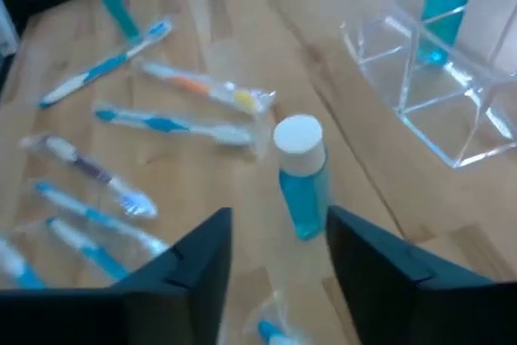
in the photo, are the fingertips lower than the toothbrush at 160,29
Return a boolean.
True
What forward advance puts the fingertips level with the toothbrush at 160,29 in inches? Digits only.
12.7
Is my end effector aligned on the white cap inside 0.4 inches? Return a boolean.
False
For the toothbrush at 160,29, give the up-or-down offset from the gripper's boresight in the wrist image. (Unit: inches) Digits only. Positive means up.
3.3
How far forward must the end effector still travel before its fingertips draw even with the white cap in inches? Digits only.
1.6
